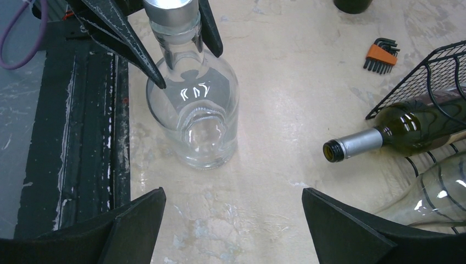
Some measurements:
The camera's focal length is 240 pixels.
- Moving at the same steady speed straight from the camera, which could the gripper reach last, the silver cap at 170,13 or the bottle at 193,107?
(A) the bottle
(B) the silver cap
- (A)
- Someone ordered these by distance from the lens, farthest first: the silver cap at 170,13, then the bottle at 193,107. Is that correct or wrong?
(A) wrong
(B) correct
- (A)
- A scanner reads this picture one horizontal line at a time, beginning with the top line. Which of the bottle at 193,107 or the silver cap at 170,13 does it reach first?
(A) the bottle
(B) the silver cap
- (B)
